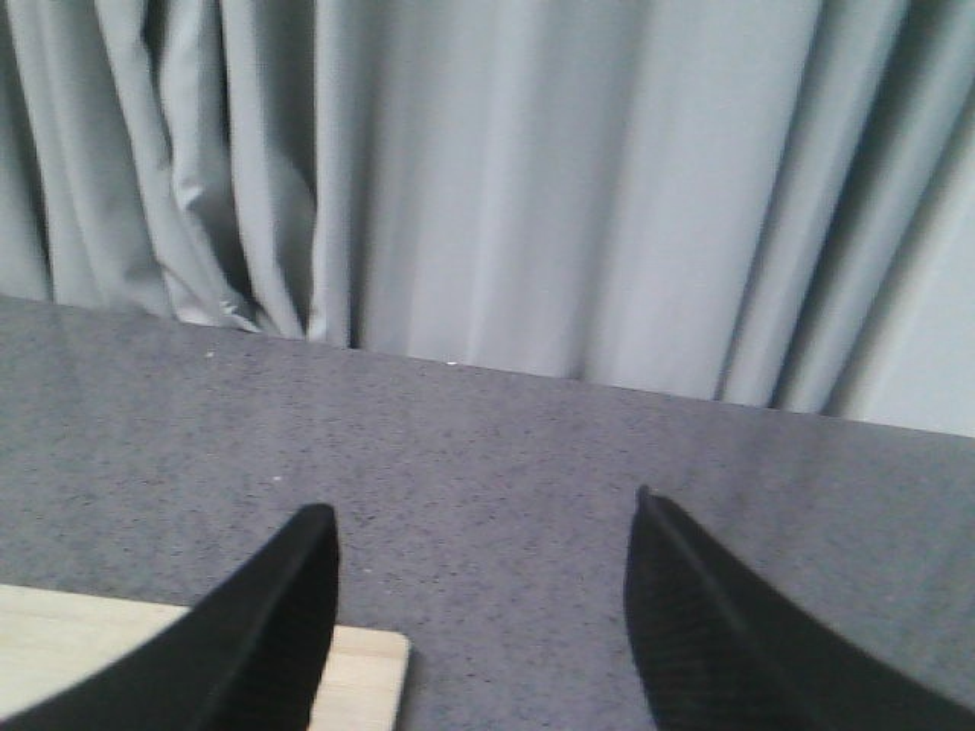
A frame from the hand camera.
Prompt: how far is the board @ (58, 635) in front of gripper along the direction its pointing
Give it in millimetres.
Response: Roughly 215 mm ahead of the tips.

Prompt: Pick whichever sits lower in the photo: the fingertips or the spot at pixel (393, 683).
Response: The spot at pixel (393, 683) is lower in the photo.

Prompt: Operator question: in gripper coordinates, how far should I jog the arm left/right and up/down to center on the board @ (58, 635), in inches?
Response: Go 8.7 in to the left and 8.0 in down.

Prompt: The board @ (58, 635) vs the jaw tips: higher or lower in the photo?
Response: In the photo, the board @ (58, 635) appears lower than the jaw tips.

